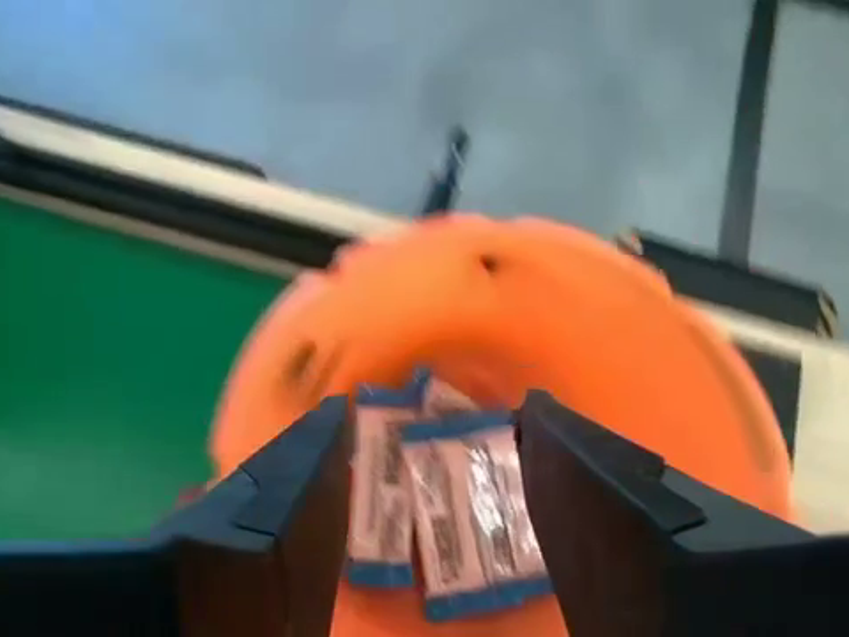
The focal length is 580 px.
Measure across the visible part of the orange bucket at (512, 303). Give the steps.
True span: about 15.8 cm
Edges: (251, 337), (752, 375)
Span in the image = sqrt((752 - 251)^2 + (375 - 337)^2) = 502 px
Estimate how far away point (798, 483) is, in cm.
31.3
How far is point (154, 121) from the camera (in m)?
1.271
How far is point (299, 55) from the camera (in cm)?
132.8
